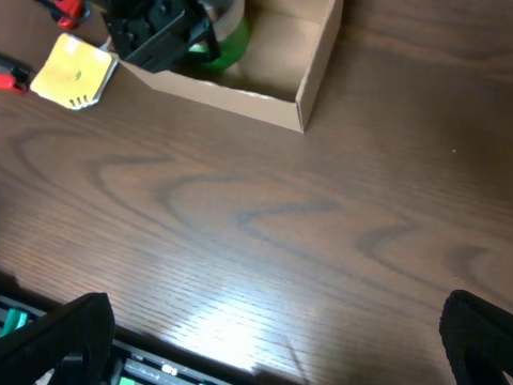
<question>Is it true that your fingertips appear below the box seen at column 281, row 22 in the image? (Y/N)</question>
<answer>Y</answer>
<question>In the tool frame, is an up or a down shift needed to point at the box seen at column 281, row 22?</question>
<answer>up</answer>
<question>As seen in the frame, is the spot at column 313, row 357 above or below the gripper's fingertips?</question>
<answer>below</answer>
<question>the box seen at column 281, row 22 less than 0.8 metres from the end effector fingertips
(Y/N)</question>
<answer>Y</answer>
